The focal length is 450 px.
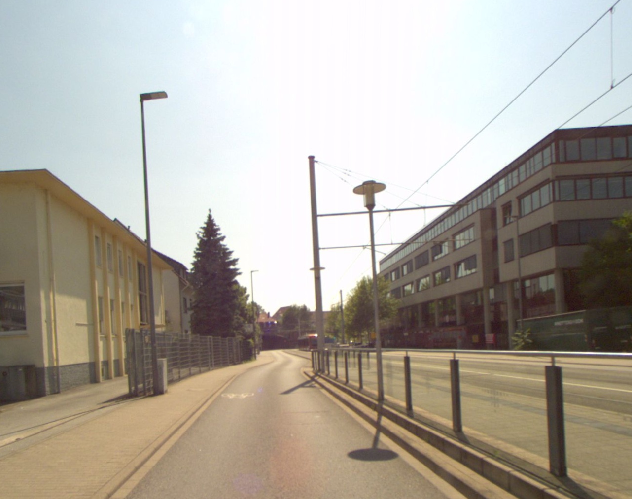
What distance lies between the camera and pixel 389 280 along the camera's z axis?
244 feet

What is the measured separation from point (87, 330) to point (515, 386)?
51.5 feet

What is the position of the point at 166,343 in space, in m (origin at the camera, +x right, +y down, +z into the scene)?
(-5.58, 3.42, 15.97)

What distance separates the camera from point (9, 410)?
11.5 m

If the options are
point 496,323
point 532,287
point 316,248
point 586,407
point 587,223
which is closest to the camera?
point 586,407

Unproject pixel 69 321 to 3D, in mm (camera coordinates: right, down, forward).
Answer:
(-9305, 2615, 15873)

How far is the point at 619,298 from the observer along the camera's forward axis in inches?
1213

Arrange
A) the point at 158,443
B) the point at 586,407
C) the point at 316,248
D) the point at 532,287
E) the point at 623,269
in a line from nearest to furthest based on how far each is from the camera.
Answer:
1. the point at 158,443
2. the point at 586,407
3. the point at 316,248
4. the point at 623,269
5. the point at 532,287

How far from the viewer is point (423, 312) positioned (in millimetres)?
72651

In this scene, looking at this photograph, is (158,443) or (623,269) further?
(623,269)

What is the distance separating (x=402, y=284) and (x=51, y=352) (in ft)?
234

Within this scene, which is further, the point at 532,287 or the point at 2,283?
the point at 532,287

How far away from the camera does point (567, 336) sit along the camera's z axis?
2725 cm

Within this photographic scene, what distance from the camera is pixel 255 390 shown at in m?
15.0

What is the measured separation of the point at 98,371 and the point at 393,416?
14824 millimetres

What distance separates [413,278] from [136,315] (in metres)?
56.2

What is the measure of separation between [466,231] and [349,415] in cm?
4981

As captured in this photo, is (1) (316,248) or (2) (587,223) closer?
(1) (316,248)

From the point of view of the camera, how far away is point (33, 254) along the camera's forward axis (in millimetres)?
14177

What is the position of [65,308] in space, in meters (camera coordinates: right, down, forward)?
(-9.28, 2.08, 15.64)

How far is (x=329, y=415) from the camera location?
31.1 feet

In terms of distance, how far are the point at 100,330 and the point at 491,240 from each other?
141 ft

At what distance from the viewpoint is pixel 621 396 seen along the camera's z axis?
10.0 meters
